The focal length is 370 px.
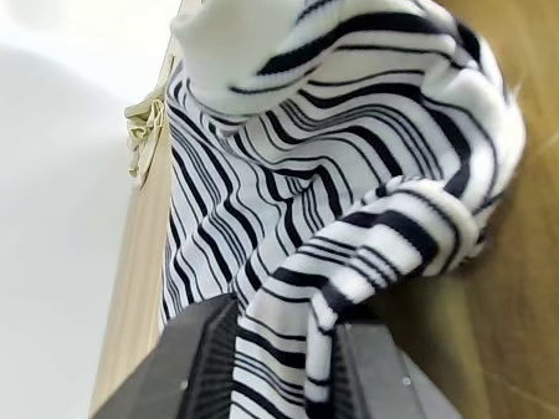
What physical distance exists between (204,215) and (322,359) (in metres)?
0.109

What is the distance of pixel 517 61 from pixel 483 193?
32 millimetres

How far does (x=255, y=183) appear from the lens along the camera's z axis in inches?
5.39

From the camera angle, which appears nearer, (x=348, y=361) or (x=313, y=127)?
(x=348, y=361)

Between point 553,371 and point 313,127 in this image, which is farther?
point 313,127

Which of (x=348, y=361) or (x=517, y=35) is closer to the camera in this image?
(x=348, y=361)

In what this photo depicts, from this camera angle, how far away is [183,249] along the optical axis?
18.9cm

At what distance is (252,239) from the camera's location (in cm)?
13.9

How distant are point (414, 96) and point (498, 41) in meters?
0.021

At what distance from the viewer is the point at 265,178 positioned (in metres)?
0.132

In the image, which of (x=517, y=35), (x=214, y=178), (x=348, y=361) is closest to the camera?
(x=348, y=361)

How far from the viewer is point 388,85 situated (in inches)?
3.78

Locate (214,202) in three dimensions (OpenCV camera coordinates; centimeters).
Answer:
(-2.8, -0.3, 16.3)

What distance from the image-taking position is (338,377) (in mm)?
69

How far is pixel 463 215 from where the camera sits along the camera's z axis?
0.247 ft

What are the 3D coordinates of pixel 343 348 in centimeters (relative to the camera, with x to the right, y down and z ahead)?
(1.2, 2.6, 6.8)

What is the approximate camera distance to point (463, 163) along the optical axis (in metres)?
0.082

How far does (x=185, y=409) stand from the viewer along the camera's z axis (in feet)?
0.180

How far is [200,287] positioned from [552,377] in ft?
0.452

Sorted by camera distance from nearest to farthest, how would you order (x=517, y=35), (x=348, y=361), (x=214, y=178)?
1. (x=348, y=361)
2. (x=517, y=35)
3. (x=214, y=178)

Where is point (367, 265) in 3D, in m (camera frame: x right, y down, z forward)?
(0.017, 0.011, 0.072)

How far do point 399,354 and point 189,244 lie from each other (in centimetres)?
13.3

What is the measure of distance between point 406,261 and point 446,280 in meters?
0.020
